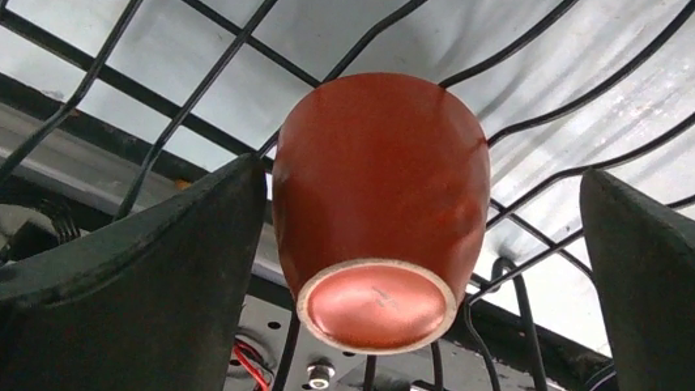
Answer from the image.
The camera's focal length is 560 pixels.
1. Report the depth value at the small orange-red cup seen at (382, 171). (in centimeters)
Roughly 12.6 cm.
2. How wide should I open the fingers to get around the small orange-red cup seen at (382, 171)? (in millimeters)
Roughly 51 mm.
